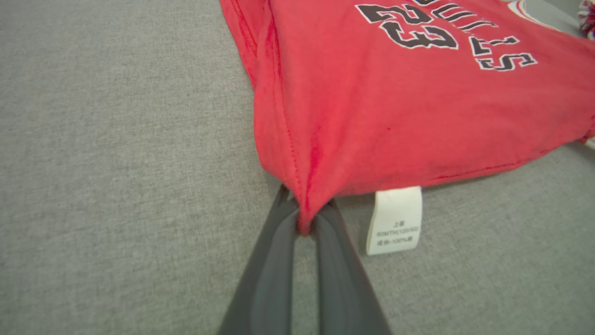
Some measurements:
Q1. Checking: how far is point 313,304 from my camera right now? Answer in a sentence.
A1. It's 4.1 in away.

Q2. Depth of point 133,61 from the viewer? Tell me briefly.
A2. Approximately 6.4 in.

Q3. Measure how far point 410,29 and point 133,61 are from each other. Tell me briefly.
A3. Roughly 9.5 in.

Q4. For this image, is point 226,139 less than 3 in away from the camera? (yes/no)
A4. no

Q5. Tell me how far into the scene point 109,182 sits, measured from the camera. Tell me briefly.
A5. Approximately 4.6 in.

